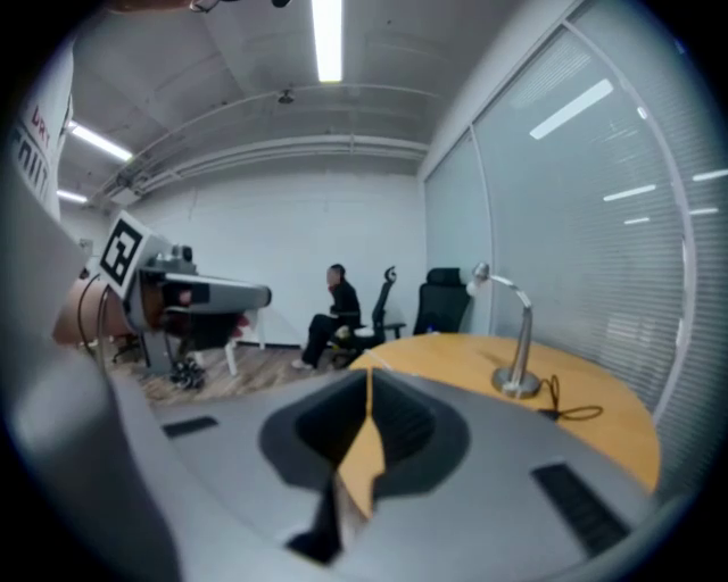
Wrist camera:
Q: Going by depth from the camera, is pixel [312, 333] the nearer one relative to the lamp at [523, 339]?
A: No
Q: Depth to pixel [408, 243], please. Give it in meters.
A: 2.308
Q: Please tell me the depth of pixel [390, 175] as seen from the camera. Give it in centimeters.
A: 227.1
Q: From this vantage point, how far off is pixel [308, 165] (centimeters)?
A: 218.7
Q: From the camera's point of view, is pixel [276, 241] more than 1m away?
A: Yes
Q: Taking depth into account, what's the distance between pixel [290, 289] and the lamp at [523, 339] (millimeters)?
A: 2409
